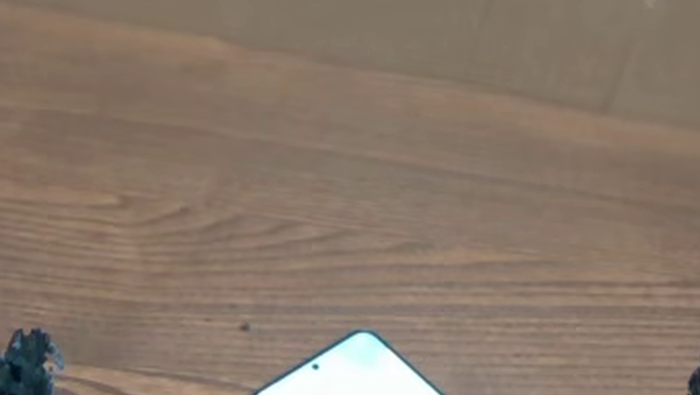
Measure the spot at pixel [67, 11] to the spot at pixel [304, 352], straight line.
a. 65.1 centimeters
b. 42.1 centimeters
b
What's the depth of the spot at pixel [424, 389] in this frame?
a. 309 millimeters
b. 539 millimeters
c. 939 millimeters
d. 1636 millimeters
a
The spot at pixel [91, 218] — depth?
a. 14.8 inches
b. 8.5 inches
a
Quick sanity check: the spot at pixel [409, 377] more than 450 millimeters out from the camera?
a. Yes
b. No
b
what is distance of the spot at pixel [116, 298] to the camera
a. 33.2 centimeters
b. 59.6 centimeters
a
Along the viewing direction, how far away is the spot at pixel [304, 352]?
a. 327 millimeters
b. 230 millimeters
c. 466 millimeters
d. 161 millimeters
a
